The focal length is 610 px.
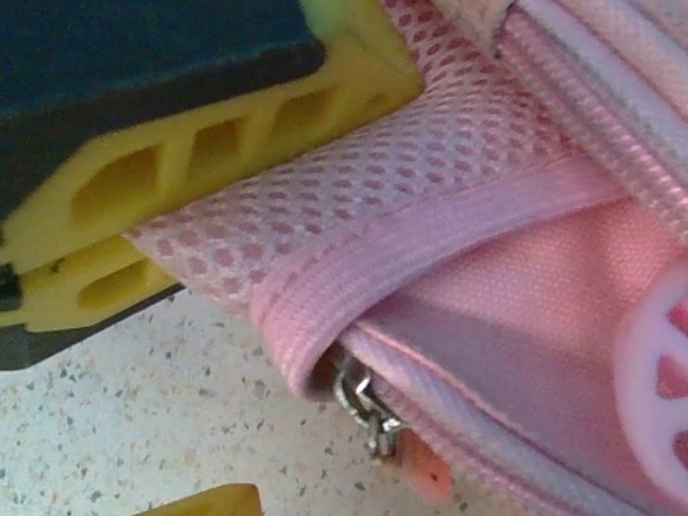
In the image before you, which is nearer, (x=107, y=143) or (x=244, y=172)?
(x=107, y=143)

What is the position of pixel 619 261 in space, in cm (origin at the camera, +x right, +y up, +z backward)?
(3.4, 0.0, -7.2)

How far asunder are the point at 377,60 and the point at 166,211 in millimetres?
29

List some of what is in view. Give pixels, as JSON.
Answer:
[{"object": "mesh hem", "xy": [366, 243]}]

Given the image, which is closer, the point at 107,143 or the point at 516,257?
the point at 107,143

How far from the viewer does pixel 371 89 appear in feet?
0.24

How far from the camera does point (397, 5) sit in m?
0.09

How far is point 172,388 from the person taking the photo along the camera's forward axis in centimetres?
17.3

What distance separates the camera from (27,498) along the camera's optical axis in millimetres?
176

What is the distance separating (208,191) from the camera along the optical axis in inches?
2.86

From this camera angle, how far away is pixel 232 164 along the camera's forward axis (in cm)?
7.1

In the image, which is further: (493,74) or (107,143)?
(493,74)

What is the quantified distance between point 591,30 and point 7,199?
62 mm

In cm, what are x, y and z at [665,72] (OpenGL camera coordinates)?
(3.6, 2.1, -6.6)

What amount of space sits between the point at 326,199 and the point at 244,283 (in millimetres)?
14

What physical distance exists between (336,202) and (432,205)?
0.037 ft

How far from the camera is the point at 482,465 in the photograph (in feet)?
0.20

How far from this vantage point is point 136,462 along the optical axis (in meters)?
0.17
